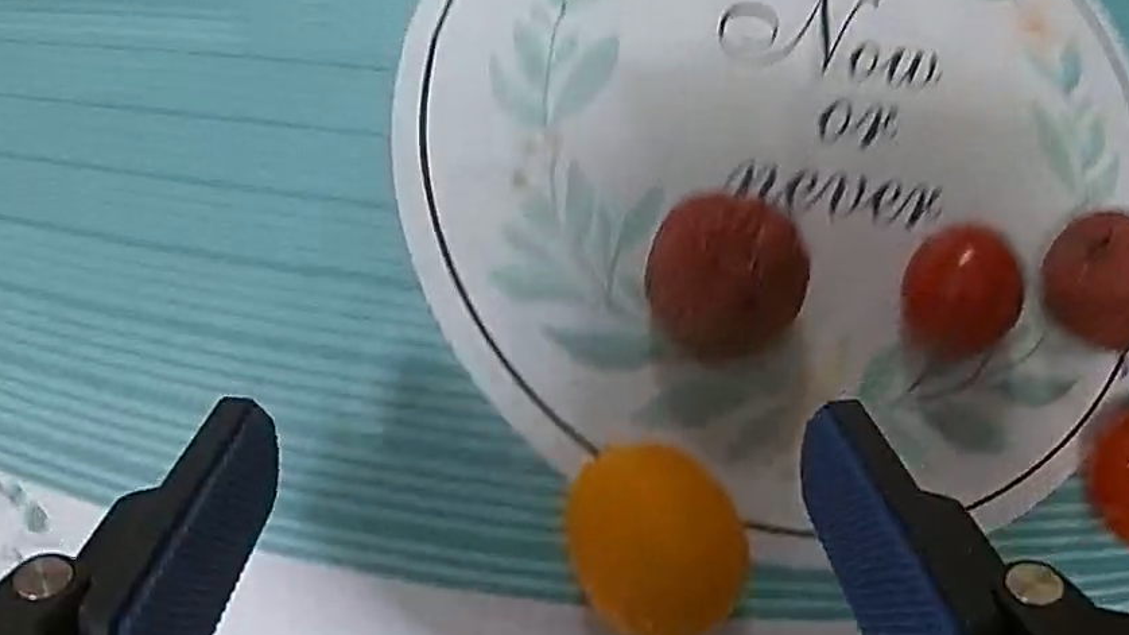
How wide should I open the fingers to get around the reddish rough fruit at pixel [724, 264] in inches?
1.2
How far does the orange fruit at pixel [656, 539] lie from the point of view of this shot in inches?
4.9
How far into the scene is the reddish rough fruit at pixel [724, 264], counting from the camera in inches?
5.7
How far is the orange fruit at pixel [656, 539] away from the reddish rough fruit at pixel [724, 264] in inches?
1.9
